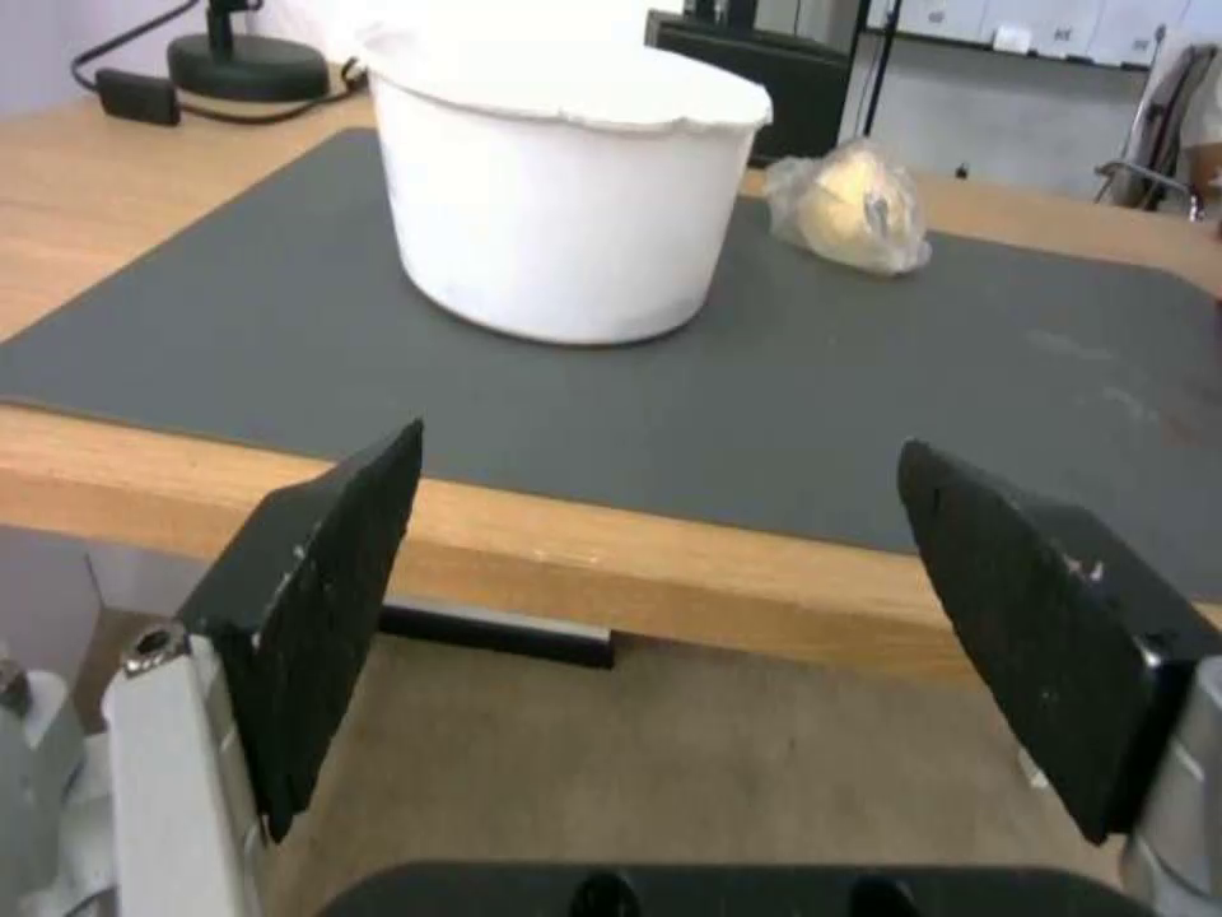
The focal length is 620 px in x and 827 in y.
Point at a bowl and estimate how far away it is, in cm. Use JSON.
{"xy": [559, 205], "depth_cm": 28.7}
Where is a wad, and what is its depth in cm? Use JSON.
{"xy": [845, 205], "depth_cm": 45.2}
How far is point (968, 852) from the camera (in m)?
1.061
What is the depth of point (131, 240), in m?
0.355
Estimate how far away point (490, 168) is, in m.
0.279
